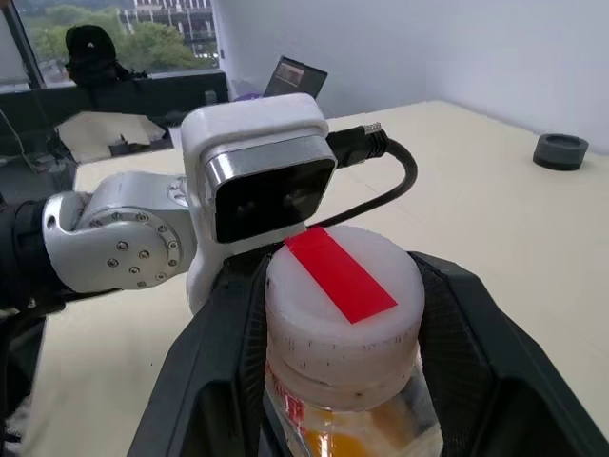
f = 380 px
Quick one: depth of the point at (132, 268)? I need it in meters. I'd say 0.192 m.
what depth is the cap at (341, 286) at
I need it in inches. I'd estimate 3.3 in.
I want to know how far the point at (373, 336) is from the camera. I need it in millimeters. 76 mm, roughly.
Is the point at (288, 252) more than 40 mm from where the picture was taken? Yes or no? Yes
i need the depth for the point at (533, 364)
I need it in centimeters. About 6.0 cm from the camera.
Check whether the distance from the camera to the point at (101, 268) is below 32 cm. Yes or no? Yes
